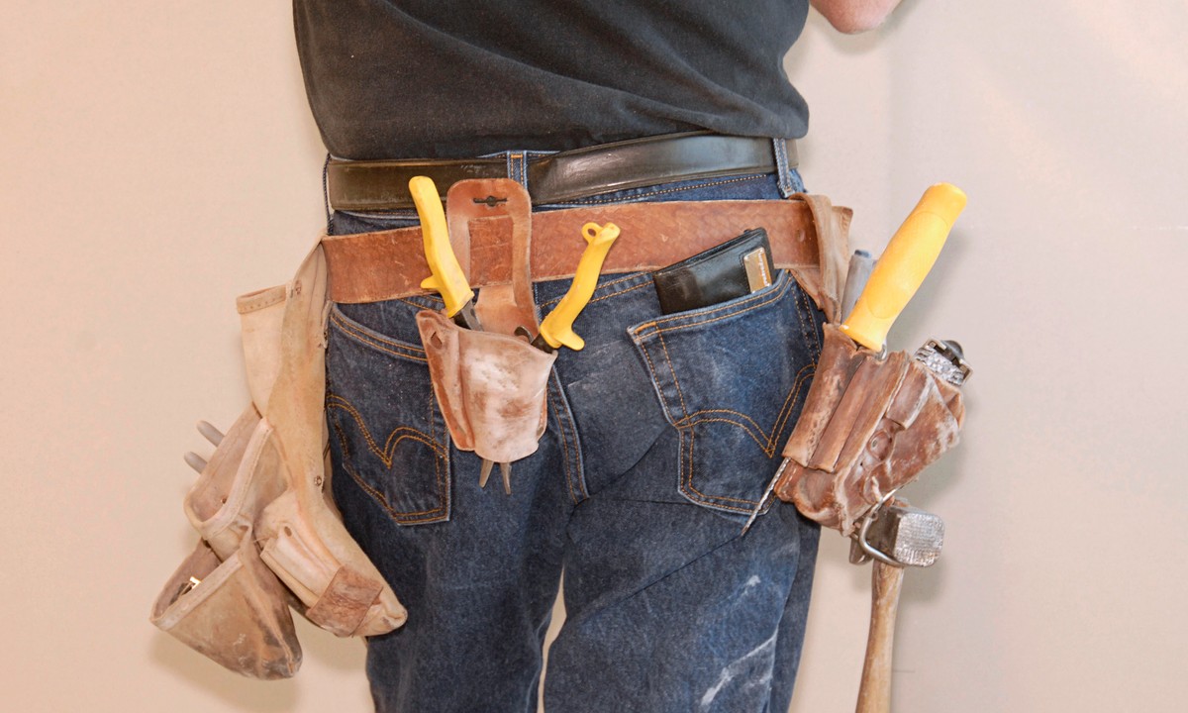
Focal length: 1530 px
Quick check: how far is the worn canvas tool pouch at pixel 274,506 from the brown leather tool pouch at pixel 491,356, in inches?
10.7
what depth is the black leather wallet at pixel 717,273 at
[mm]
1179
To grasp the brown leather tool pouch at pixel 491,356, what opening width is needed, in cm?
10.4
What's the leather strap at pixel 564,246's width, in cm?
5.0
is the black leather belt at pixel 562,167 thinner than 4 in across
yes
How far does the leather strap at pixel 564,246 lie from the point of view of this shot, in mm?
1188
